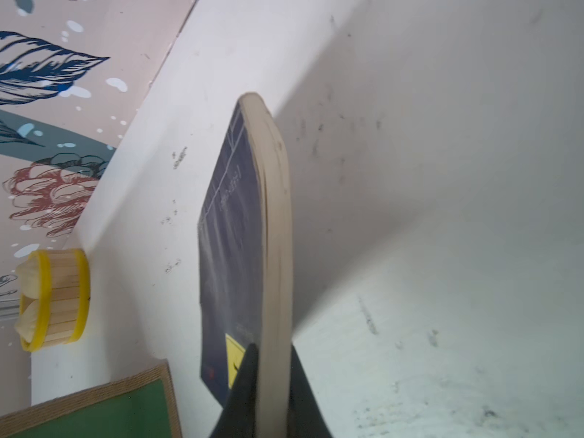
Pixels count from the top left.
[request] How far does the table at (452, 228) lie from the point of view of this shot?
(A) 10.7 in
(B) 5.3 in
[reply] B
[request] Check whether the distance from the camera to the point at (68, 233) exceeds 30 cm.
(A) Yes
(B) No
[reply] A
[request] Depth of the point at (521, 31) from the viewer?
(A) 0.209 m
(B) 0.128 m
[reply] B
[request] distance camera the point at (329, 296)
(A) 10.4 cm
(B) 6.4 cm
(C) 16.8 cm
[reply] C
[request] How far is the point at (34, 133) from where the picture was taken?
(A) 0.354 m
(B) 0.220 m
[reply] A
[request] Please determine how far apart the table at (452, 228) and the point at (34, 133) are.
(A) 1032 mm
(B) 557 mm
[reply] B
